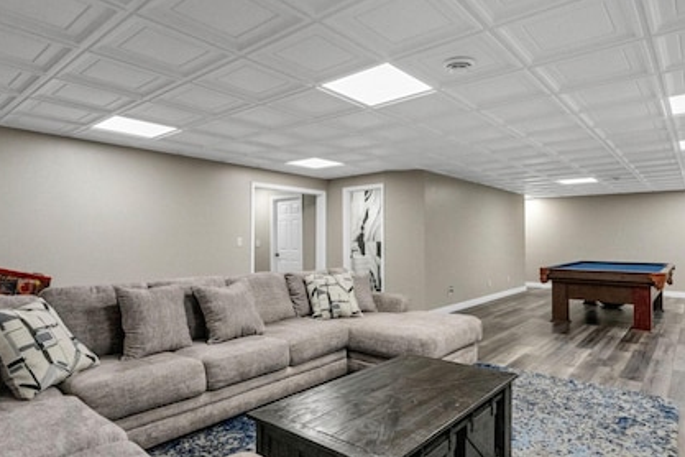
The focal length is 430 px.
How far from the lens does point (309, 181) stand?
24.6 feet

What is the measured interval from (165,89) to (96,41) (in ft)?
2.50

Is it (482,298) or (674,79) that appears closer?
(674,79)

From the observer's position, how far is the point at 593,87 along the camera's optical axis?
314 cm

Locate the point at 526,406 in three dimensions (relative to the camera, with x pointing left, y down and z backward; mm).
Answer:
(-1326, 1283, -3051)

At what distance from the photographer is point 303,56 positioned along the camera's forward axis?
2.66m

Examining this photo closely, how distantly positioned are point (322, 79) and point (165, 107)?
4.98 ft

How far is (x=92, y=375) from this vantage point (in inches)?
90.7

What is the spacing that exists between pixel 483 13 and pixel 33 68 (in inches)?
113

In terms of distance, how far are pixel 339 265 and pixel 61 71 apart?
5.18 m

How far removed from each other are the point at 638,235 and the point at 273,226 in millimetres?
8146

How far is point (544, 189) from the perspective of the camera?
30.3 ft

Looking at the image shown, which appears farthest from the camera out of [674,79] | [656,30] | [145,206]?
[145,206]

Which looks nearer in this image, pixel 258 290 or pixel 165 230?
pixel 258 290

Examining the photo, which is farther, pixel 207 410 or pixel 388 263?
pixel 388 263

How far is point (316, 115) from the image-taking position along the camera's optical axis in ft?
12.8

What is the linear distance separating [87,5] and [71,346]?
1768 millimetres

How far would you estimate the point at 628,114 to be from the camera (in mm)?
3748

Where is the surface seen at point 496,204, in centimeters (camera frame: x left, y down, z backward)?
(-328, -51, -901)

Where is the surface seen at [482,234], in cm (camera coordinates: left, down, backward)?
(-277, 11, -841)

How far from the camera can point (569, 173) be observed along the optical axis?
6921mm

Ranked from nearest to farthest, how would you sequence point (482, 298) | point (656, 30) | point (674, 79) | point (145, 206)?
point (656, 30) → point (674, 79) → point (145, 206) → point (482, 298)

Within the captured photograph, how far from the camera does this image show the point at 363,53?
261 cm
